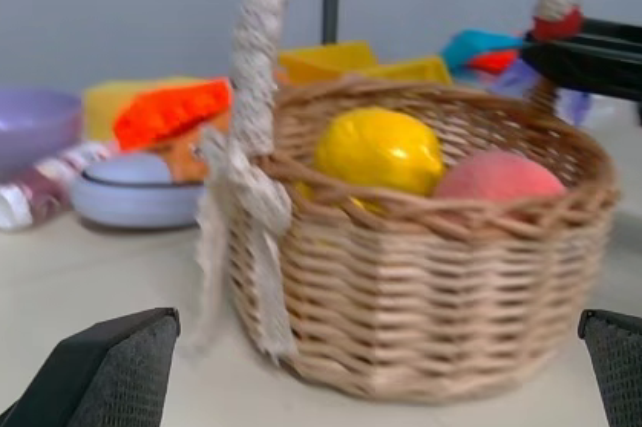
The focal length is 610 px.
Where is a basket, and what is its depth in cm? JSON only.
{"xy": [382, 293], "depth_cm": 24.7}
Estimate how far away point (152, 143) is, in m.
0.45
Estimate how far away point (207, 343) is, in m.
0.31
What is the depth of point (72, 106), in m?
0.51
